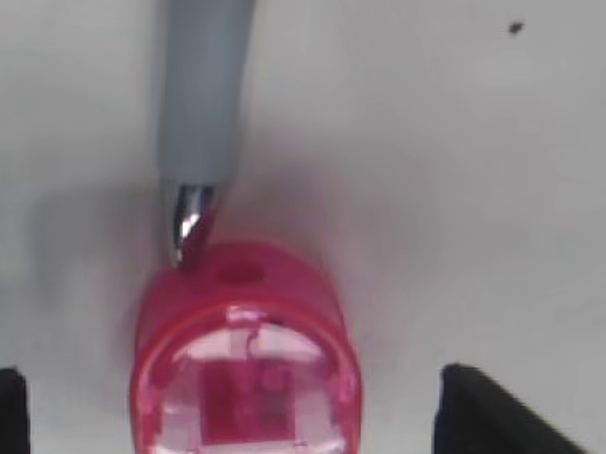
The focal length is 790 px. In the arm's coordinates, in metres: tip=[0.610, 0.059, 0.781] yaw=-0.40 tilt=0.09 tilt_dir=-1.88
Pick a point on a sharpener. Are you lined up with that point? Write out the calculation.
Sharpener: at (246, 379)
Spot straight below the gripper: (233, 424)
Offset right in the image ≈ 0.001 m
Offset up in the image ≈ 0.009 m
Image right, in the arm's axes = (cos(yaw), sin(yaw)) = (cos(-0.40), sin(-0.40)) = (0.921, -0.389)
Image up, in the arm's axes = (-sin(yaw), cos(yaw)) = (0.389, 0.921)
Move = offset right × image right + offset up × image up = 0.001 × (0.921, -0.389) + 0.009 × (0.389, 0.921) = (0.004, 0.008) m
New position = tip + move = (0.610, 0.059) + (0.004, 0.008) = (0.614, 0.067) m
Distance to move = √(0.004² + 0.008²) = 0.009 m
Lined up (within 0.02 m)? 0.009 < 0.02, so yes
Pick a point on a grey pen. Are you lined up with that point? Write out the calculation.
Grey pen: at (210, 52)
Spot straight below the gripper: (233, 424)
Offset right in the image ≈ -0.003 m
Offset up in the image ≈ 0.056 m
Image right, in the arm's axes = (cos(yaw), sin(yaw)) = (cos(-0.40), sin(-0.40)) = (0.921, -0.389)
Image up, in the arm's axes = (-sin(yaw), cos(yaw)) = (0.389, 0.921)
Move = offset right × image right + offset up × image up = -0.003 × (0.921, -0.389) + 0.056 × (0.389, 0.921) = (0.019, 0.053) m
New position = tip + move = (0.610, 0.059) + (0.019, 0.053) = (0.629, 0.112) m
Distance to move = √(0.019² + 0.053²) = 0.056 m
Lined up (within 0.02 m)? 0.056 ≥ 0.02, so no
